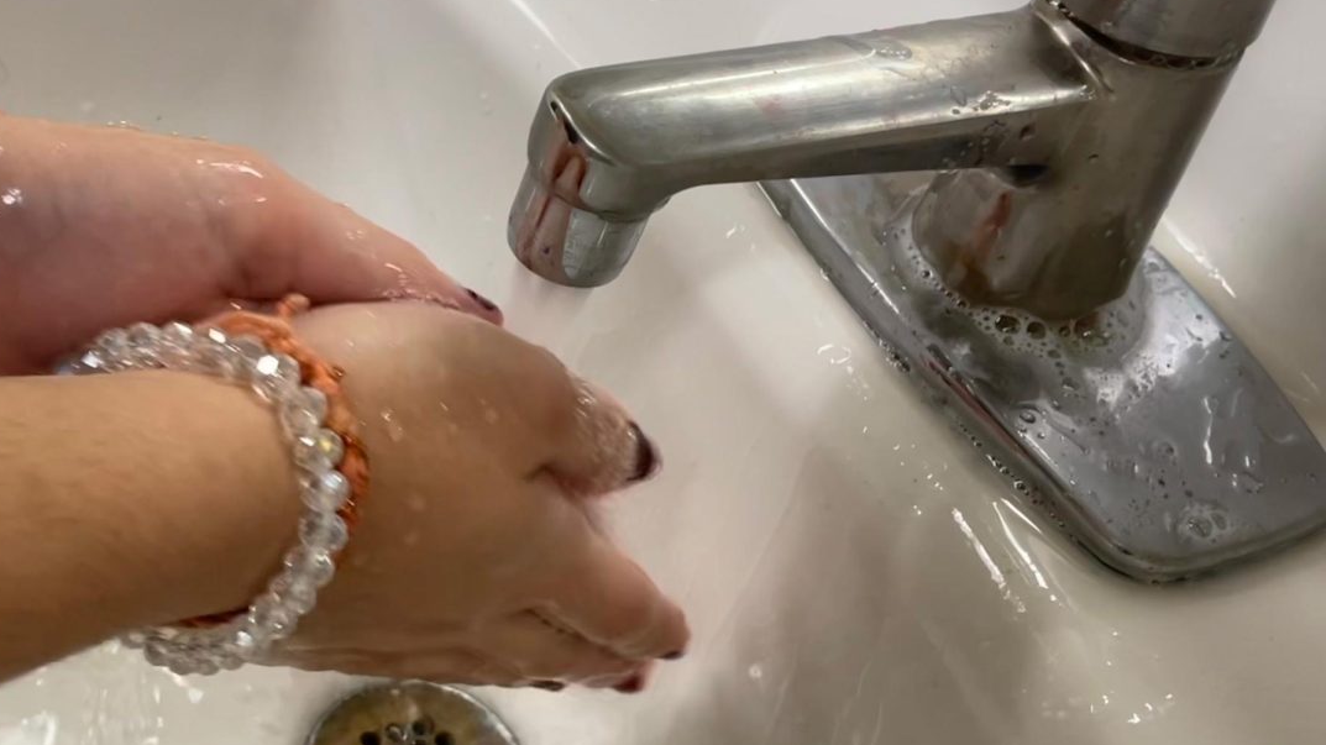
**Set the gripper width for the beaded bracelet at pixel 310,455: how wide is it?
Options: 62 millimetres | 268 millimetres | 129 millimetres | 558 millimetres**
62 millimetres

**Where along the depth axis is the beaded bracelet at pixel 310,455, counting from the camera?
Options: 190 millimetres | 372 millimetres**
372 millimetres

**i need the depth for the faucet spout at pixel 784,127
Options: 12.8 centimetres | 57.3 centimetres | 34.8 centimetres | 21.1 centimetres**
34.8 centimetres

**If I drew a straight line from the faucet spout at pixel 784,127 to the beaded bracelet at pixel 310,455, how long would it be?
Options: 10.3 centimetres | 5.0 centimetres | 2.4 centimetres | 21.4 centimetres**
10.3 centimetres

